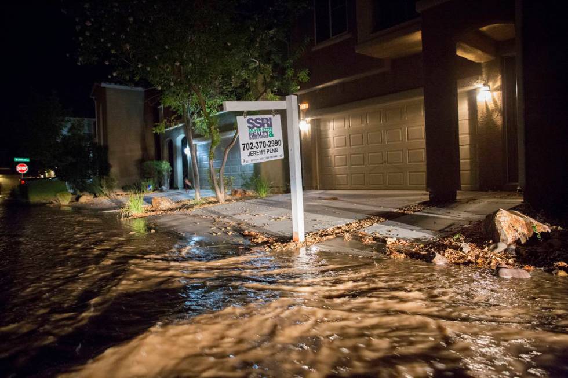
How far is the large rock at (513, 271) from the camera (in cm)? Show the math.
Opposite edges: (495, 269), (530, 276)
Actual span ≈ 36.6 cm
Apparent span = √((530 - 495)² + (276 - 269)²) = 36 px
Focal length ≈ 380 px
Distance from the camera = focal length × actual span / apparent span = 380 × 36.6 / 36 = 386.3 cm
